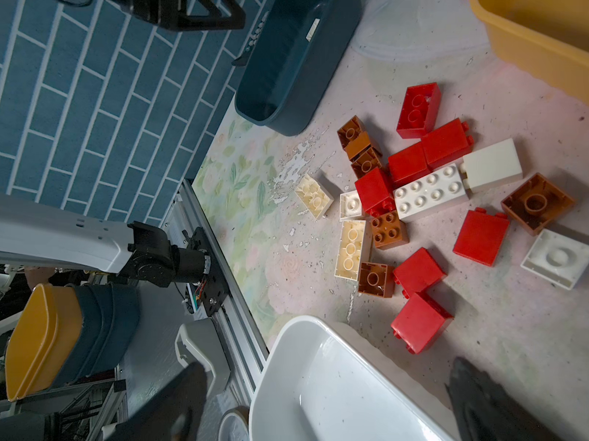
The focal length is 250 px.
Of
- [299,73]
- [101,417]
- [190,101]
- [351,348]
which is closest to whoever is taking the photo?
[351,348]

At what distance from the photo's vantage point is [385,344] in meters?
0.249

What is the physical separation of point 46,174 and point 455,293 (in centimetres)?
79.8

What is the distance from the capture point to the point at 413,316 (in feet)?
0.679

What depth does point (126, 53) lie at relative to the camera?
1.802 ft

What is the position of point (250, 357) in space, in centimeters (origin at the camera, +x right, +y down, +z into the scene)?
(-6.6, 19.9, 39.1)

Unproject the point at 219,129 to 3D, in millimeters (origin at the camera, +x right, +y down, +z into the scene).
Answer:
(-183, -212, 650)

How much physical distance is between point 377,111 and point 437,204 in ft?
0.514

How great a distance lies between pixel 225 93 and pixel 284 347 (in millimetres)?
611

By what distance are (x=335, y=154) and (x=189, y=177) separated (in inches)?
20.63

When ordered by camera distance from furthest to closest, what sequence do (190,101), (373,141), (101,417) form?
(101,417) > (190,101) > (373,141)

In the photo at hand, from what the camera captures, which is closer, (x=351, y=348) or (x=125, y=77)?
(x=351, y=348)

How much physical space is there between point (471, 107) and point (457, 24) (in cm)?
10.6

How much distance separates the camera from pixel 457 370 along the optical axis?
0.273 ft

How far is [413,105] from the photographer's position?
26.5cm

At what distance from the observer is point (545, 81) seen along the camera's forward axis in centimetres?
19.2

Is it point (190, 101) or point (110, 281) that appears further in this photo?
point (110, 281)

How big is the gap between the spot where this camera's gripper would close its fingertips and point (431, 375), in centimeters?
18.5

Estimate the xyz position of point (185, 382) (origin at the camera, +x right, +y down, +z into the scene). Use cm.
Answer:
(-3.6, 5.1, 8.6)

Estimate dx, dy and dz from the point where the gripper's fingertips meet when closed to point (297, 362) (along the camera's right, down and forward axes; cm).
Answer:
(-0.5, 10.3, 19.7)

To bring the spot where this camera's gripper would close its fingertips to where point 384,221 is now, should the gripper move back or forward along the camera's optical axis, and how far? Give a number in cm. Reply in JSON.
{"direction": "forward", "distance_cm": 16.8}

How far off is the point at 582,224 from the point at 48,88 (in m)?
0.807

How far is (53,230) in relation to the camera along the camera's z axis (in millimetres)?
344

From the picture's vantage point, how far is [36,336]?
26.08 inches

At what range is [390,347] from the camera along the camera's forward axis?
0.802 feet

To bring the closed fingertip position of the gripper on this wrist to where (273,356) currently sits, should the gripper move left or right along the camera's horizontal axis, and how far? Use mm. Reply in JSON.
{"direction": "left", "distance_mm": 32}
